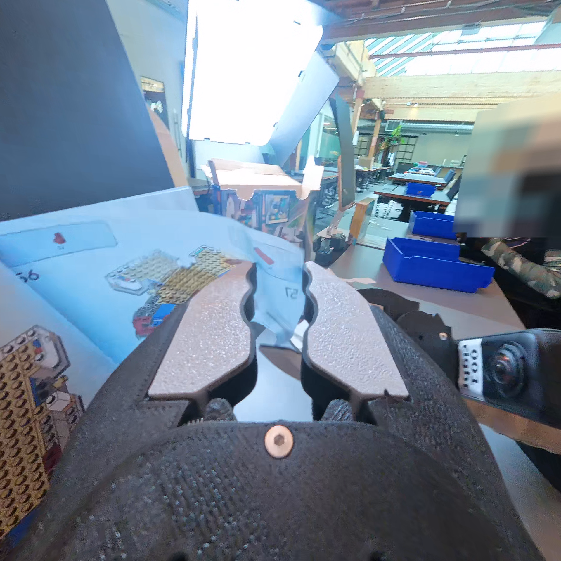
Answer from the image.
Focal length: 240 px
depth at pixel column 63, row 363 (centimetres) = 14.4
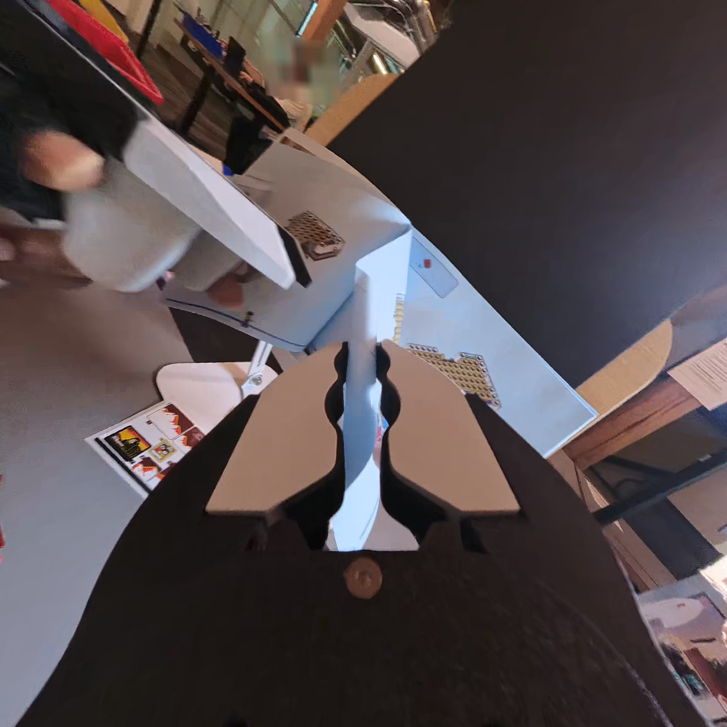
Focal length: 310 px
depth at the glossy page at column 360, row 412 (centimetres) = 13.0
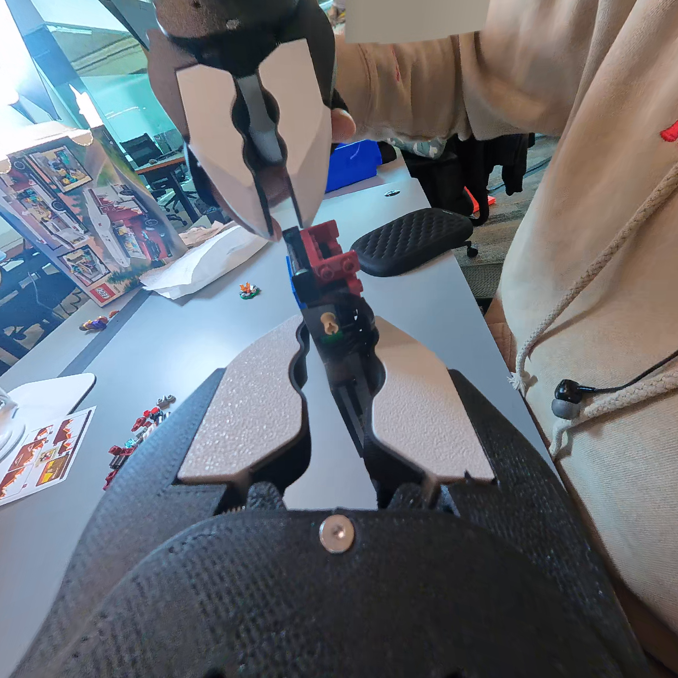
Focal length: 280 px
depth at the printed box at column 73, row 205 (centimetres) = 51.3
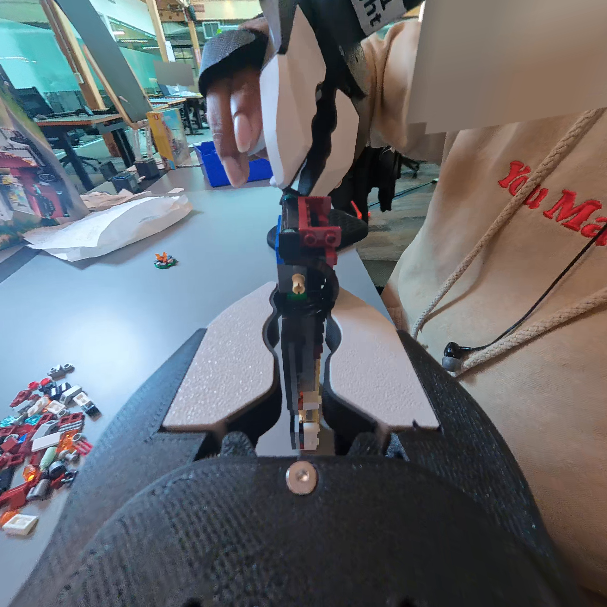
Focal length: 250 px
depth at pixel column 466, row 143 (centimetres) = 21.4
